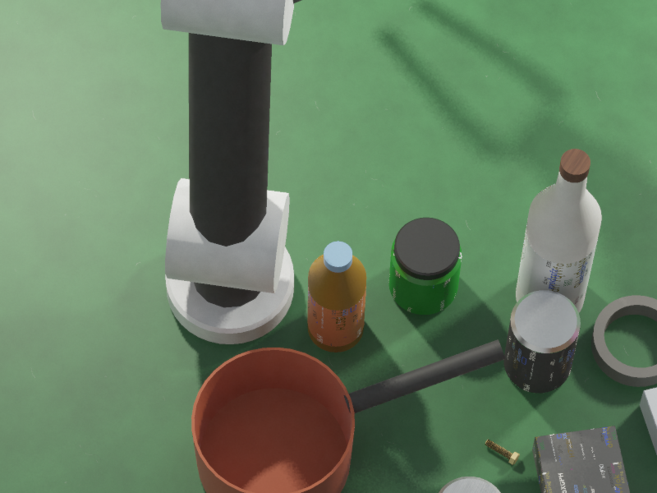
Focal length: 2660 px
Query: How far from the camera would you say the can at (541,341) is?
Result: 2.79 metres
Query: please estimate depth for the bottle at (336,299)
Result: 2.79 metres
Query: What distance is the jar at (424,266) from the camera at?
Result: 2.84 metres
Query: What's the camera's distance to the bolt at (503,451)?
Result: 2.84 metres
